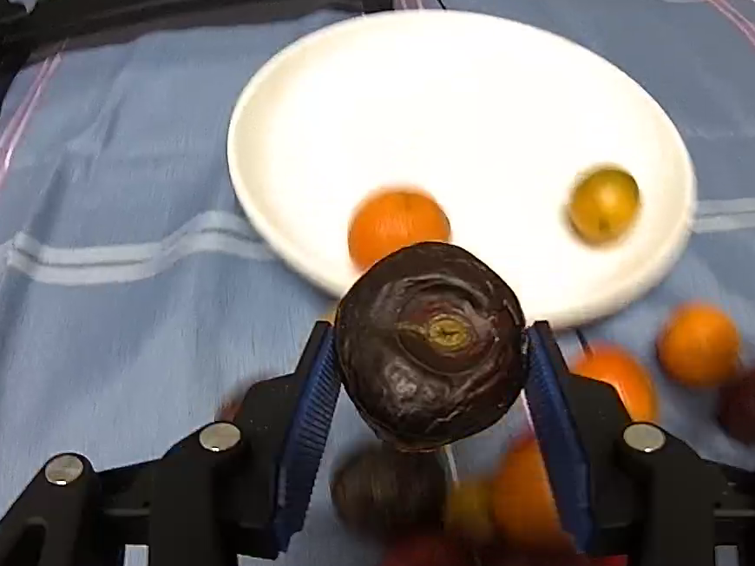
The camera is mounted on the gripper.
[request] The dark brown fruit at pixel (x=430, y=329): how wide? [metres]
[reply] roughly 0.041 metres
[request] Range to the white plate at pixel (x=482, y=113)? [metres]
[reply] roughly 0.338 metres
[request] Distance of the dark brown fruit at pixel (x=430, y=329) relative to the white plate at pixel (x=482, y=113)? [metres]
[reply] roughly 0.248 metres
